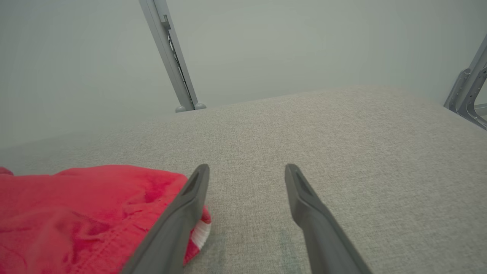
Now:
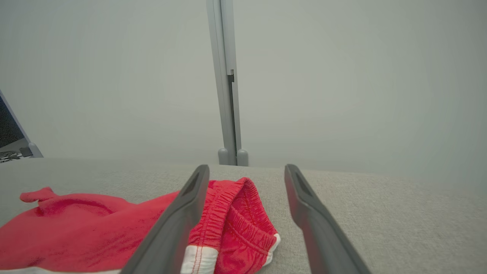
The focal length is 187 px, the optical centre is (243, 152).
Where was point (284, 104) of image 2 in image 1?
[228, 44]
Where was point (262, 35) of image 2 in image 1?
out of view
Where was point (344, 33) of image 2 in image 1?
out of view
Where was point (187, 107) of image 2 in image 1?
[127, 67]
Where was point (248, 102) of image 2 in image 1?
[191, 49]
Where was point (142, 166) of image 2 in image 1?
[92, 128]
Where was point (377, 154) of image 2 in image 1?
[323, 81]
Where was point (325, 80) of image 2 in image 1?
[262, 11]
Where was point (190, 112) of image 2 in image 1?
[132, 73]
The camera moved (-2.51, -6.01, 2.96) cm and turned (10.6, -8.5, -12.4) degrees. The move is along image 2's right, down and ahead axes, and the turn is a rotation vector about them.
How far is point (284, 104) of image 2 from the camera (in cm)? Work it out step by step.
Same point in image 1: (228, 44)
Lens distortion: small
Corrected for the turn = (228, 44) rotated by (-10.6, 8.5, 12.4) degrees = (274, 88)
Parallax in y = 88 - 104 = -16 px
Pixels from centre = 88 - 152 = -64 px
Depth = (focal length * move down - pixels from centre * move ahead) / parallax = (187 * (-6.01) - (-64) * 2.96) / (-16) = (-1123.87 - (-189.44)) / (-16) = -934.43 / (-16) = 58.4 cm
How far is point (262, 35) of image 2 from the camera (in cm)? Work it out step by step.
Same point in image 1: out of view, so can't triangulate
Depth: about 49.9 cm
